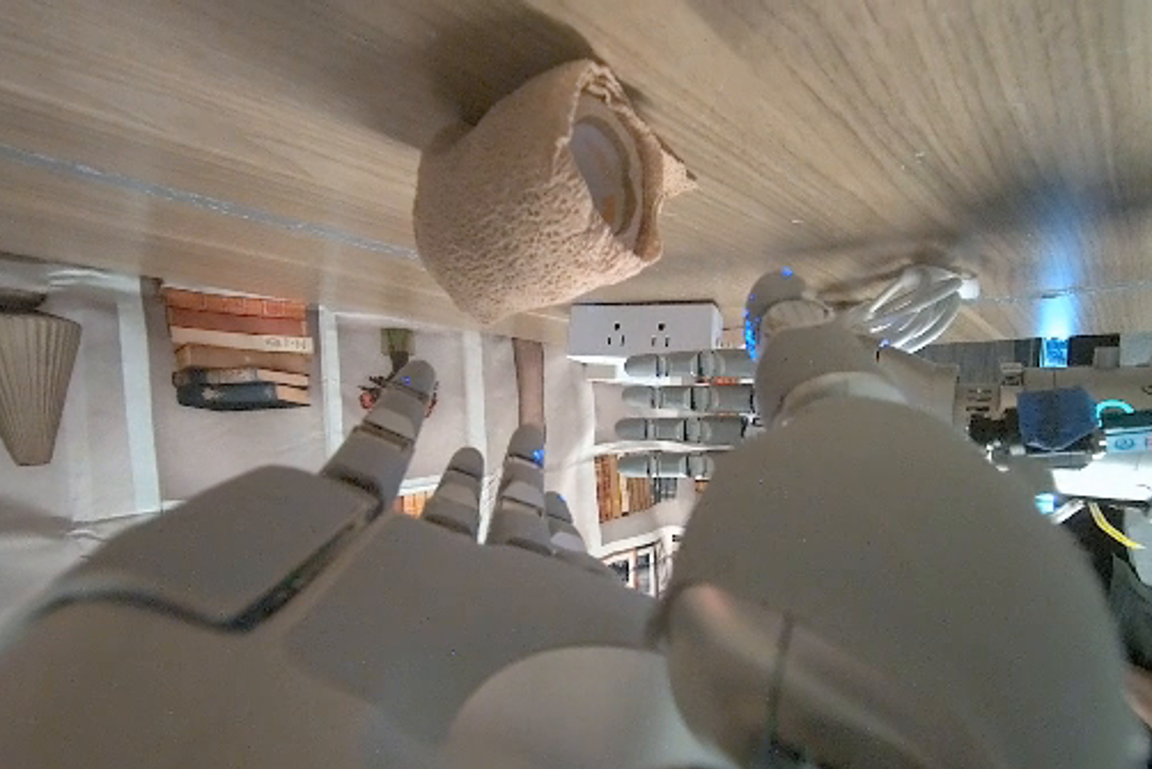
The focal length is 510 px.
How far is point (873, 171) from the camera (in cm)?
21.4
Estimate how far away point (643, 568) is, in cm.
93.1
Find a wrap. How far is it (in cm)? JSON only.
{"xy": [533, 210], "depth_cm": 14.7}
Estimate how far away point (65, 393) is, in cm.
43.7
